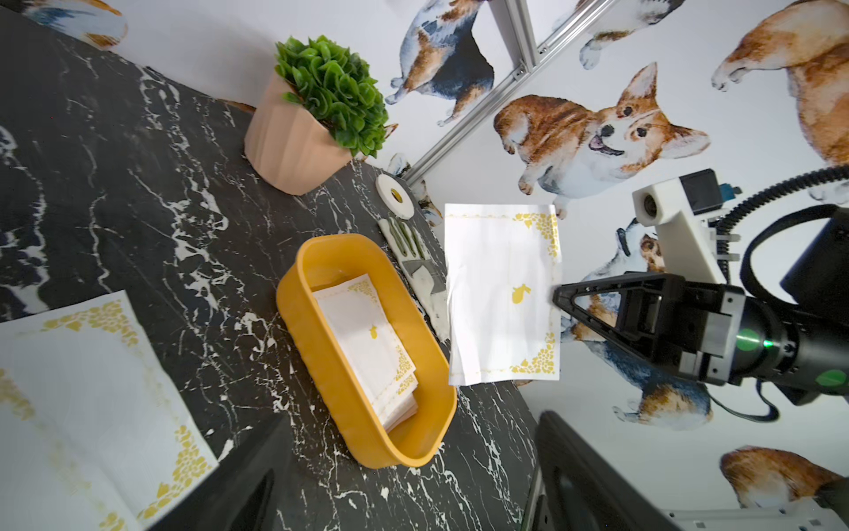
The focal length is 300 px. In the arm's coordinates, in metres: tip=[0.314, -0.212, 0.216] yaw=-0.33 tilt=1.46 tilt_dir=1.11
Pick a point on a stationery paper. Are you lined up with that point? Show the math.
Stationery paper: at (502, 242)
Where the gripper would land if lowered straight down: below the image
Error right in the image ~ 0.073 m
Error up in the image ~ 0.153 m
Image right, in the arm's axes = (cos(yaw), sin(yaw)) = (cos(-0.33), sin(-0.33)) = (0.946, -0.324)
Image up, in the arm's axes = (-sin(yaw), cos(yaw)) = (0.324, 0.946)
Move = error right * image right + error up * image up = 0.073 * (0.946, -0.324) + 0.153 * (0.324, 0.946) = (0.119, 0.121) m
Goal = tip + move = (0.314, -0.212) + (0.119, 0.121) = (0.433, -0.091) m
Length of the move = sqrt(0.119**2 + 0.121**2) = 0.170 m
Lined up (within 0.02 m)? 0.170 >= 0.02, so no
